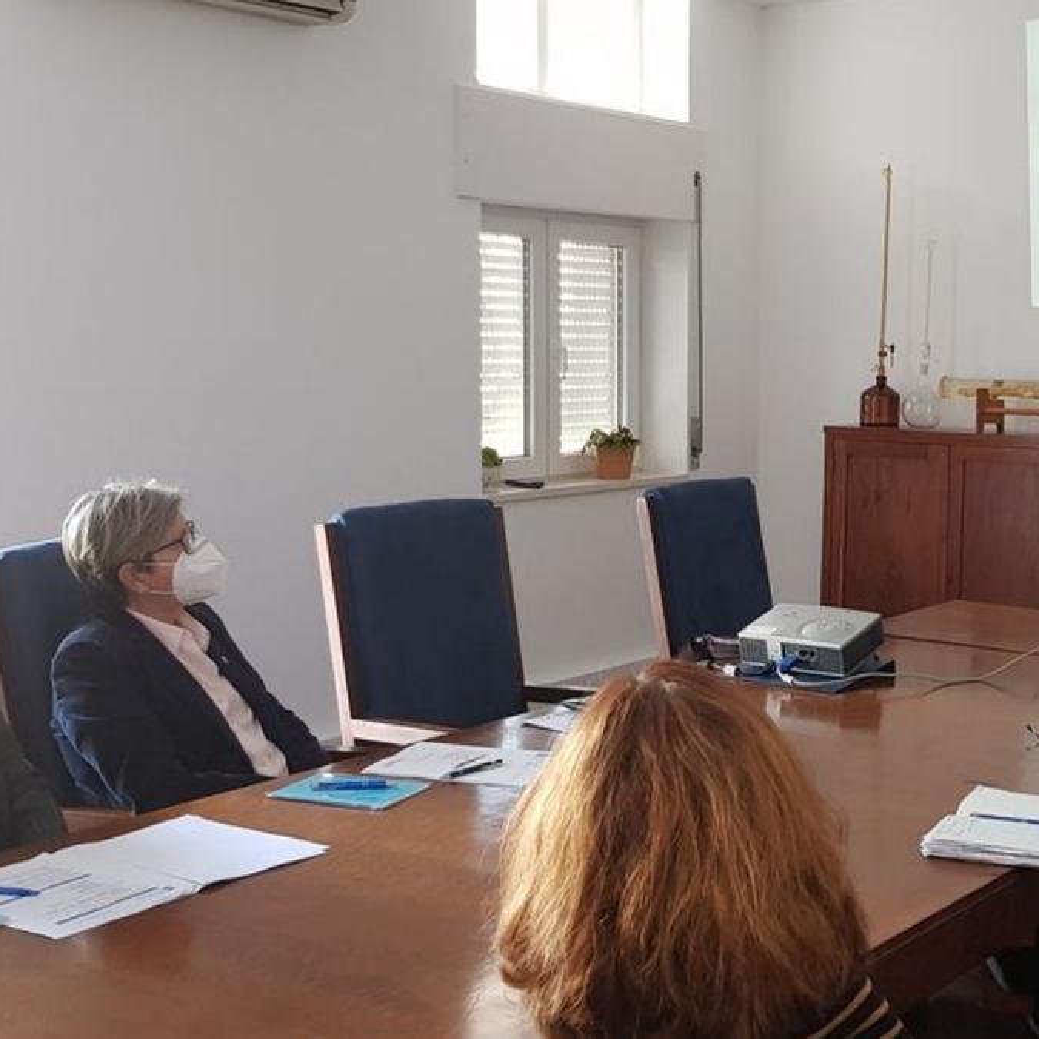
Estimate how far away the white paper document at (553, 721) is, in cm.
302.3
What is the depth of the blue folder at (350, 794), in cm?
249.6
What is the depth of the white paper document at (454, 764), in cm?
268.6
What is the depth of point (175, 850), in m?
2.211
